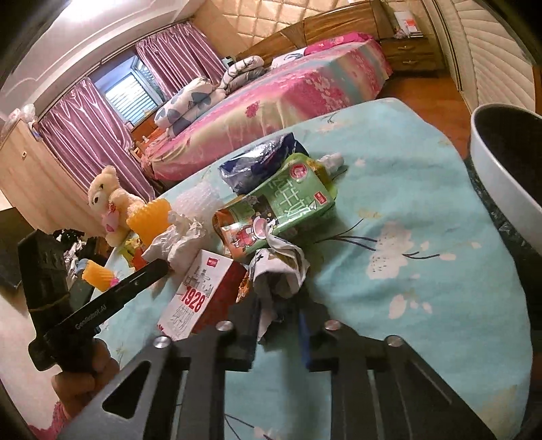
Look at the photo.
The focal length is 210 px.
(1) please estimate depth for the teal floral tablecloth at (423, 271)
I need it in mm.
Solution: 97 mm.
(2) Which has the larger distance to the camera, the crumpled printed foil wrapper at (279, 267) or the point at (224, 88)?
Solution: The point at (224, 88).
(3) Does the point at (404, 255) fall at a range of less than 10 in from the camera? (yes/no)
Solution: Yes.
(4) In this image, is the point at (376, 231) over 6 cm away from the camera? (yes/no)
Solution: Yes.
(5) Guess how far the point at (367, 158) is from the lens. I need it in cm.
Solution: 17.4 cm.
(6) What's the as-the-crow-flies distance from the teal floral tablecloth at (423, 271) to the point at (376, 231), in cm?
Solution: 4.3 cm.
